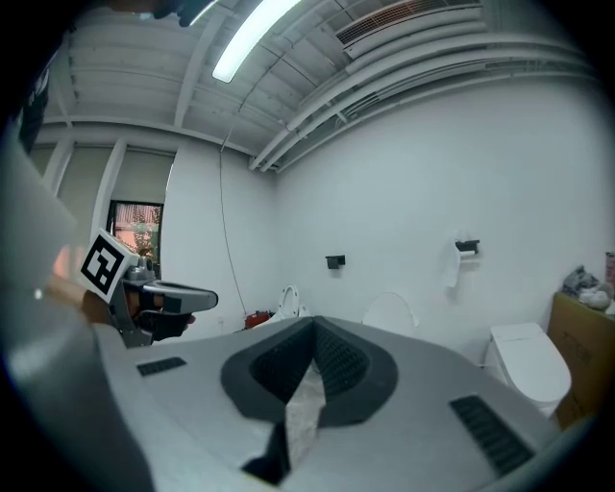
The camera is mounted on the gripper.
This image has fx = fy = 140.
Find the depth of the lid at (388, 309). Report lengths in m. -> 0.87 meters
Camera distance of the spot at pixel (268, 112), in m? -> 1.48 meters
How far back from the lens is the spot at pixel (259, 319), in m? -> 1.61 meters
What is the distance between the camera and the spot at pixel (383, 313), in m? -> 0.88 meters
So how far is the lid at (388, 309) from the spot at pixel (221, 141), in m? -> 2.67 meters
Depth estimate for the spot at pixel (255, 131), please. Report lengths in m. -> 1.73 meters
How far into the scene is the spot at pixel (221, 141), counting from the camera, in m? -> 1.57 meters
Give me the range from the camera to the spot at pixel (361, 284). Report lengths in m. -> 1.35 meters
